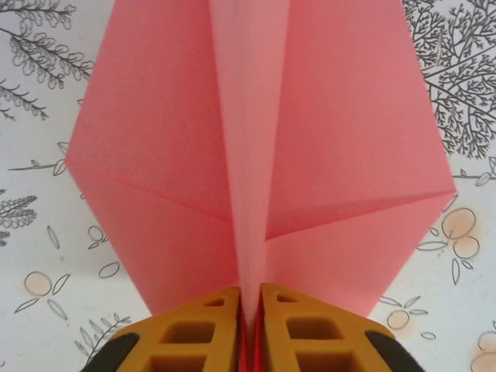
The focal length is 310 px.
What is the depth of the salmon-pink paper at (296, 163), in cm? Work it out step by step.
Actual size ≈ 10.6 cm
Edges: (67, 163), (446, 163)
Size in pixels = 446 - 67 = 379 px
Depth = focal length × actual size / size in pixels = 310 × 10.6 / 379 = 8.7 cm
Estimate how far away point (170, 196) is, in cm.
8.7
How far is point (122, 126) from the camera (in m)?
0.09
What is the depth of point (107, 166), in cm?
8.5
